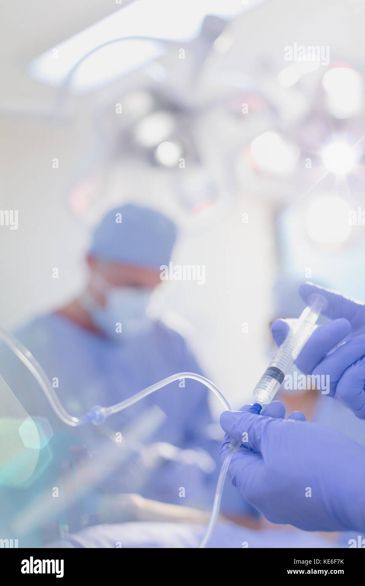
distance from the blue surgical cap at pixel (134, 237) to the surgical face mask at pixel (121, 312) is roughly 6.8 inches
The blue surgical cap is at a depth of 39.3 inches.
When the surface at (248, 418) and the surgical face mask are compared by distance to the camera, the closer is the surface at (248, 418).
